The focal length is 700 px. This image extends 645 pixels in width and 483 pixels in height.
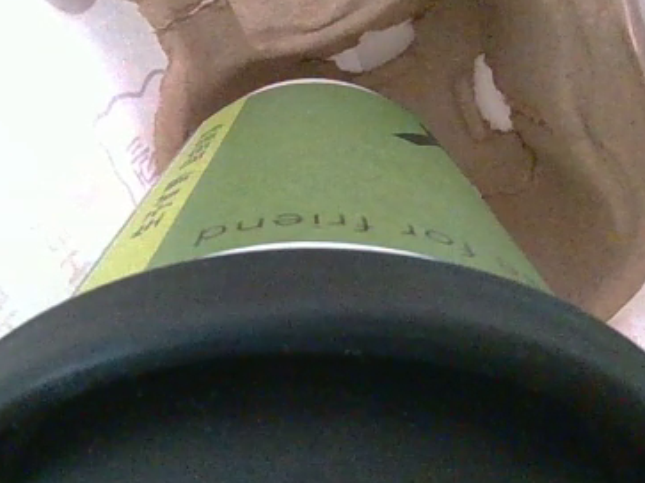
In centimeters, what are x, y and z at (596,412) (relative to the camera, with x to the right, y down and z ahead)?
(2.5, 1.6, 6.3)

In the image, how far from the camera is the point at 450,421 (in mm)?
60

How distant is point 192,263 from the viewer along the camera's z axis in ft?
0.21

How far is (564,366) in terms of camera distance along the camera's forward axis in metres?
0.06

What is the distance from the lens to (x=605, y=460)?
0.224ft

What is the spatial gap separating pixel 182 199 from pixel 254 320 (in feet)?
0.13

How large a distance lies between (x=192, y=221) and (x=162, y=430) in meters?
0.03

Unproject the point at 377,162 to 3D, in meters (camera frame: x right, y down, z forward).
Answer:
(0.008, -0.011, 0.101)

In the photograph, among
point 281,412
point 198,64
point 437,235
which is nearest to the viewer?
point 281,412

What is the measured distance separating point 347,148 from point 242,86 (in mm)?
66

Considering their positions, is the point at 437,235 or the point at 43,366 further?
the point at 437,235

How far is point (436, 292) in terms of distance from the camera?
6.1cm

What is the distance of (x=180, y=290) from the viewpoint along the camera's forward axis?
61 mm

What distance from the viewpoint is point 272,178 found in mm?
92

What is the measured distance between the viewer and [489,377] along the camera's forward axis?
0.200 ft

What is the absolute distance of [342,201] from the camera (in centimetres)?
8.3

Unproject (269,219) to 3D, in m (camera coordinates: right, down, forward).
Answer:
(-0.006, -0.002, 0.078)

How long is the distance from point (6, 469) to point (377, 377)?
3.7cm

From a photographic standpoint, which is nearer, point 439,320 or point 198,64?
point 439,320

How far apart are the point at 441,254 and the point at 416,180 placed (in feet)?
0.08

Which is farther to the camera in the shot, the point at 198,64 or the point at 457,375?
the point at 198,64

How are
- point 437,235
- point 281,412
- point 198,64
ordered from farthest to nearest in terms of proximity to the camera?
point 198,64
point 437,235
point 281,412
